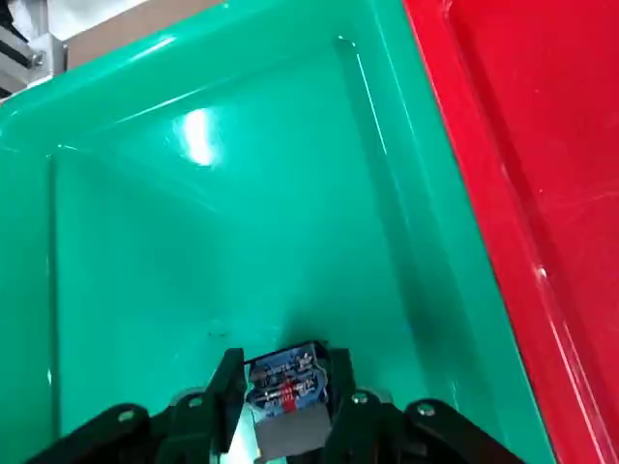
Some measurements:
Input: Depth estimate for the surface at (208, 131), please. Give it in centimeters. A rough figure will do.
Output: approx. 22 centimeters
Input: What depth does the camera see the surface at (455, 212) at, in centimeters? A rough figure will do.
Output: approx. 15 centimeters
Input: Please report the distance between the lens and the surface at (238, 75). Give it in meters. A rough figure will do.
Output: approx. 0.22 meters
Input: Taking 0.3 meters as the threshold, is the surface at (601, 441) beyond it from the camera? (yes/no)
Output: no
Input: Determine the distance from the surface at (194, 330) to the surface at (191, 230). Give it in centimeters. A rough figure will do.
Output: approx. 5 centimeters
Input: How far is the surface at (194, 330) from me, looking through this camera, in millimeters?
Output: approx. 198 millimeters
